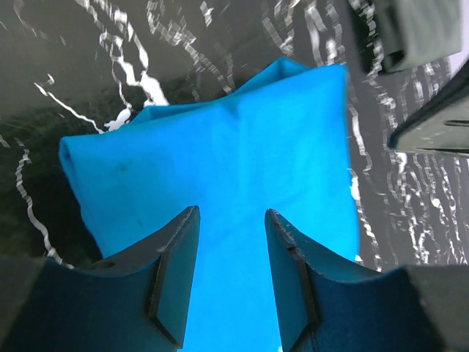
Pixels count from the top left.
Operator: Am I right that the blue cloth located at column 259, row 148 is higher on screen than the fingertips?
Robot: Yes
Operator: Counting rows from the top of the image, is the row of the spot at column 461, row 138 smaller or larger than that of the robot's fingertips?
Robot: Smaller
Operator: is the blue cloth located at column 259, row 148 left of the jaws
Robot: No
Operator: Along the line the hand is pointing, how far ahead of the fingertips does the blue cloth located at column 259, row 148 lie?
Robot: 2.8 inches
